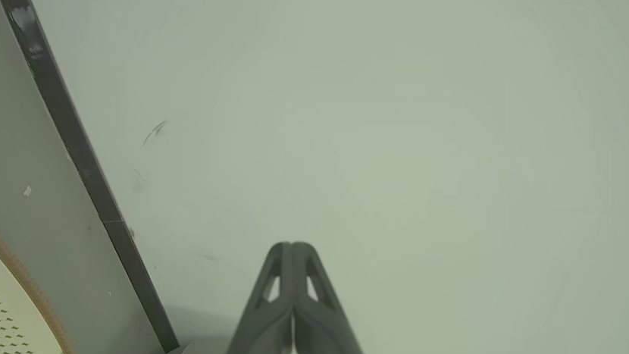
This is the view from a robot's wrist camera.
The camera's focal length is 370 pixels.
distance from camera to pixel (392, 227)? 62.3 cm.
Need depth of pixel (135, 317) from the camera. 73.0 cm.
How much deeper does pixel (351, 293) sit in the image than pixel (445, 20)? 20.4 cm.
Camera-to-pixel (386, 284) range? 67.6 cm.
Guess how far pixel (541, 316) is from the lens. 66.3 cm.
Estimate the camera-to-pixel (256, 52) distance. 52.9 cm.
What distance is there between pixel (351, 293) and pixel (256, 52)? 45.6 cm.
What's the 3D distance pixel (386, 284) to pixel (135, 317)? 51.7 cm.
